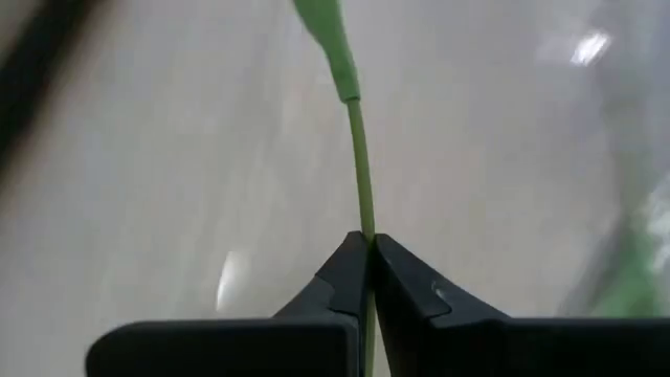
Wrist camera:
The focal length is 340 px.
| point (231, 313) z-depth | 15.7 cm |
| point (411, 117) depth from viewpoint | 19.9 cm |
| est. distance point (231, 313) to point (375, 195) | 9.2 cm |
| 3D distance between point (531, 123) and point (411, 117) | 8.0 cm |
